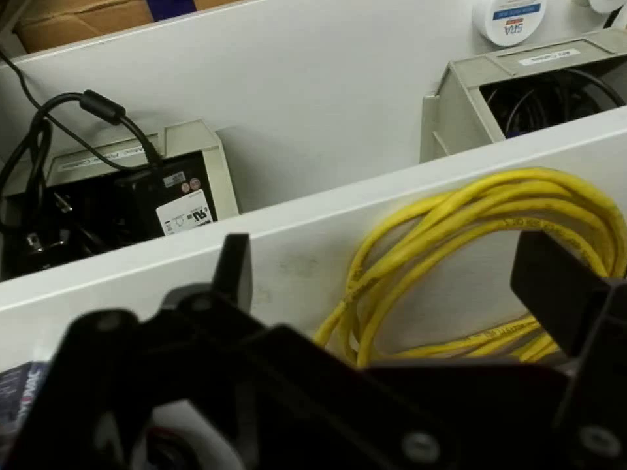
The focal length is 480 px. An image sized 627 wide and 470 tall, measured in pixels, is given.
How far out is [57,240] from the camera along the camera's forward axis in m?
0.456

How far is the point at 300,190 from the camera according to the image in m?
0.634

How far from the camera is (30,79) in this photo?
0.472 m

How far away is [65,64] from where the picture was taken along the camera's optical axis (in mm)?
470

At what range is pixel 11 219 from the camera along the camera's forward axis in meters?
0.460

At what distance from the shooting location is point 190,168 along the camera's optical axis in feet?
1.492

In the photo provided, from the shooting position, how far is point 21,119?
49.7 cm

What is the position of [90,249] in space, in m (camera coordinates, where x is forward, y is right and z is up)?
(0.465, -0.217, -0.014)

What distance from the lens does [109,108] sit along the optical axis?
439 millimetres

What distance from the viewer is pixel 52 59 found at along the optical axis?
0.464m
